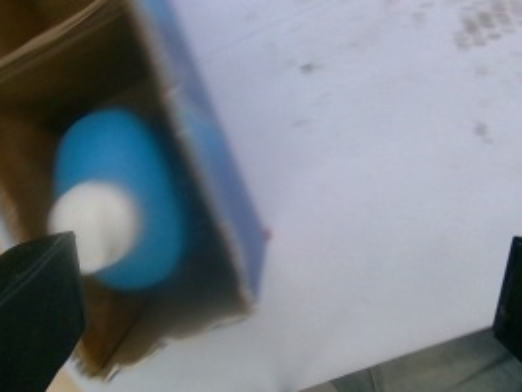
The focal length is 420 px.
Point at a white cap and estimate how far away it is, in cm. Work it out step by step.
Position in the image: (94, 212)
Endpoints: (71, 189), (121, 255)
Apparent size = √((121 − 71)² + (255 − 189)²) = 83 px
Physical size ≈ 3.1 cm
Distance = focal length × physical size / apparent size = 420 × 3.1 / 83 = 15.7 cm
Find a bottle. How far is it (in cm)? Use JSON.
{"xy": [119, 204], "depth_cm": 15.9}
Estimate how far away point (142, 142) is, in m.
0.192
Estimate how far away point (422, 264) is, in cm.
34.8
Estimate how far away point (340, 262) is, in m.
0.351
